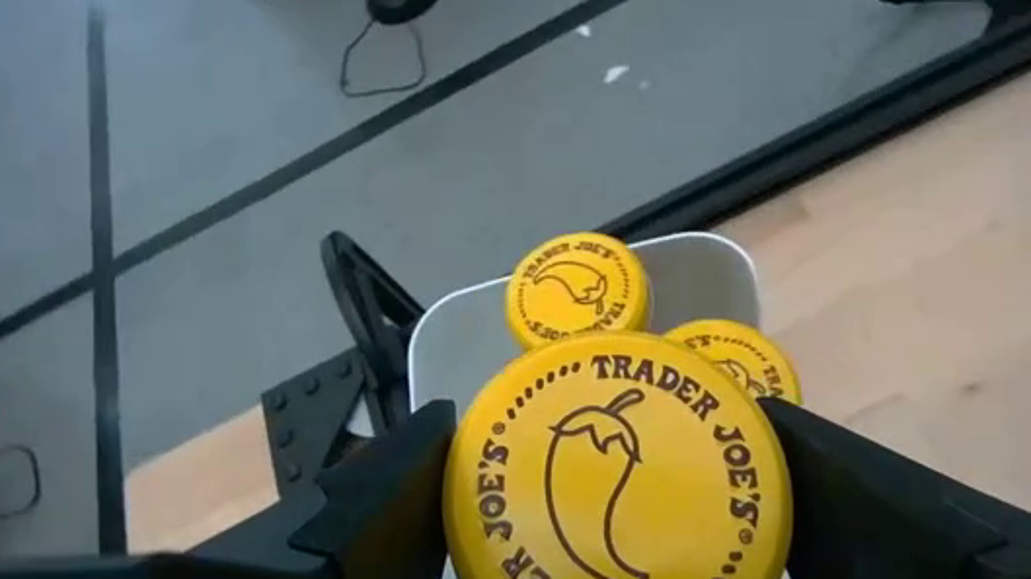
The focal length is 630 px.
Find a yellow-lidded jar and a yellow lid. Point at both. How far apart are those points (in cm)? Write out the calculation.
Yellow-lidded jar: pixel (733, 342), depth ≈ 18.1 cm
Yellow lid: pixel (616, 503), depth ≈ 8.3 cm
Difference across the image ≈ 4.9 cm
Depth difference = 18.1 − 8.3 = 9.8 cm
Straight-line distance = √(difference across the image² + depth difference²) = √(4.9² + 9.8²) = 11.0 cm
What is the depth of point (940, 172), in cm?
30.1
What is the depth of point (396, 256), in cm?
142.7
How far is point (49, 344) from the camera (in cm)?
169.5
